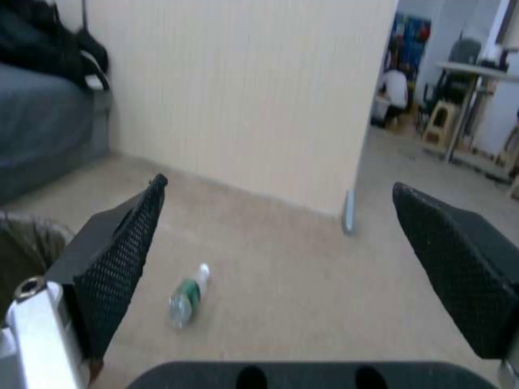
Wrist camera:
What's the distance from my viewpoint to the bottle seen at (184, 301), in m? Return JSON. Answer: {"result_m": 0.604}
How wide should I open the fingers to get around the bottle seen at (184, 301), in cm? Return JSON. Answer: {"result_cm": 5.8}
